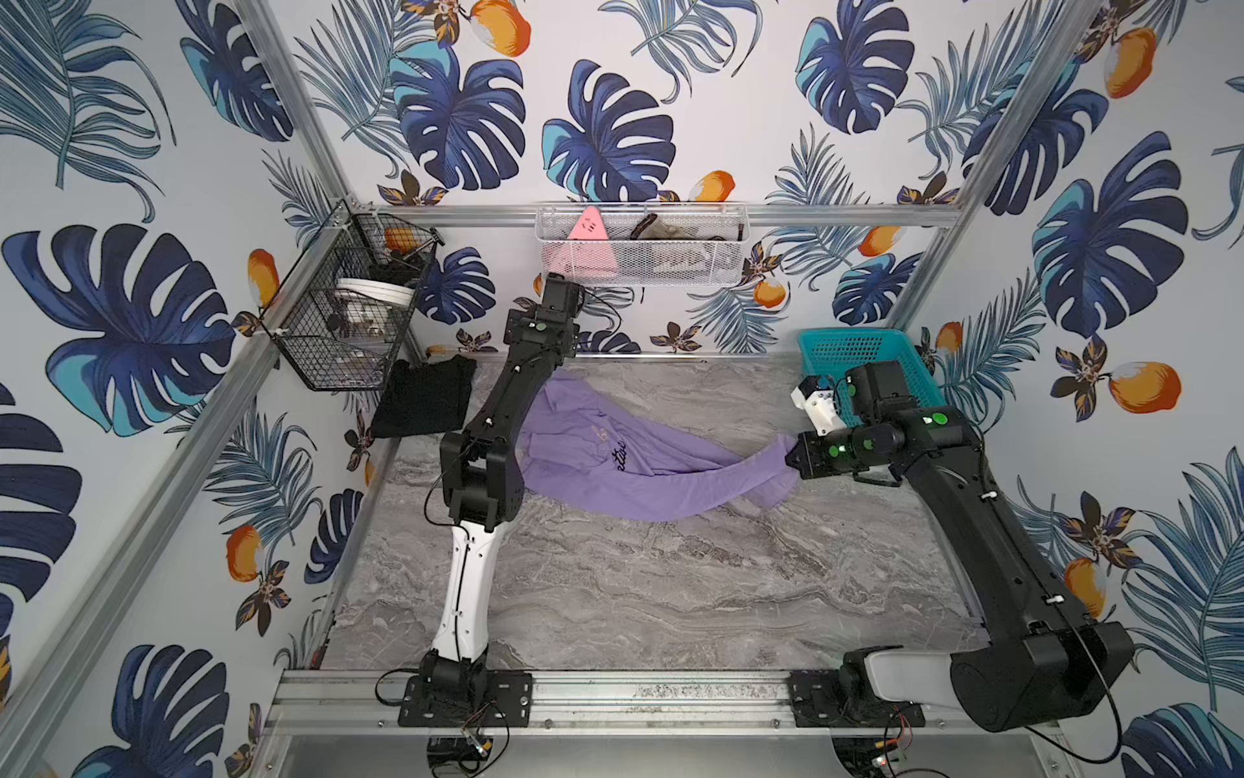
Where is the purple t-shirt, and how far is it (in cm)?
(592, 450), 105.1 cm
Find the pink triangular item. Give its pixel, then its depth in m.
(587, 251), 0.883 m
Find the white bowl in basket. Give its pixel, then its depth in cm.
(385, 294), 81.4 cm
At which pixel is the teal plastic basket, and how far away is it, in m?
(832, 354), 1.187 m
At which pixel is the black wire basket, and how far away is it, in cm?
(339, 321), 94.5 cm
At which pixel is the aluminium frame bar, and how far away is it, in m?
(653, 215), 0.918 m
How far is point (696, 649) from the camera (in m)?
0.813
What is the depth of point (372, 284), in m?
0.817
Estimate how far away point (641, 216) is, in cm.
92.5
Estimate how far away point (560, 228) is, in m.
0.946
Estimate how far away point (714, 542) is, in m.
0.931
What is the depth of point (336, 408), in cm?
94.7
